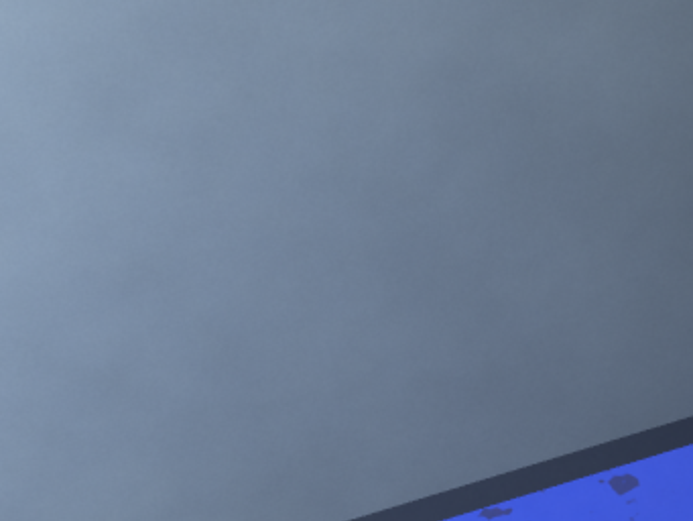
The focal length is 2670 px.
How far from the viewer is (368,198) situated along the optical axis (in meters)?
0.607

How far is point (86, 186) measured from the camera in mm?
582

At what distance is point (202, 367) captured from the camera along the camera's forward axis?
2.053 feet

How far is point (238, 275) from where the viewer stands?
611 mm
